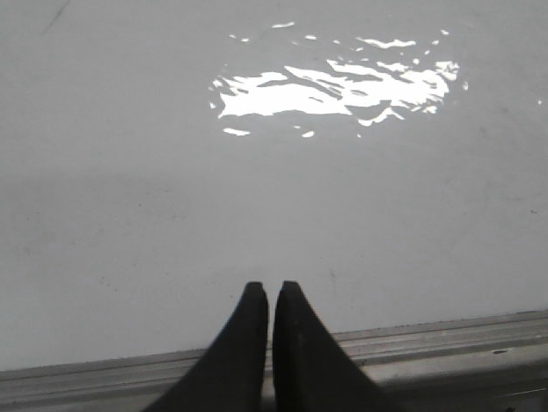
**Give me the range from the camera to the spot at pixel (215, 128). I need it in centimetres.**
roughly 18.4 centimetres

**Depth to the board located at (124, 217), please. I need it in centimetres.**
roughly 17.6 centimetres

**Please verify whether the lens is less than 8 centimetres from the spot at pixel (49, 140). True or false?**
false

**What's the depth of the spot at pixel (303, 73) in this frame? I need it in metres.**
roughly 0.191 metres

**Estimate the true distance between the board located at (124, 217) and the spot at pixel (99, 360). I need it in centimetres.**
roughly 5.4 centimetres

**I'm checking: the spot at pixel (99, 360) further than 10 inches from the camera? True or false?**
false

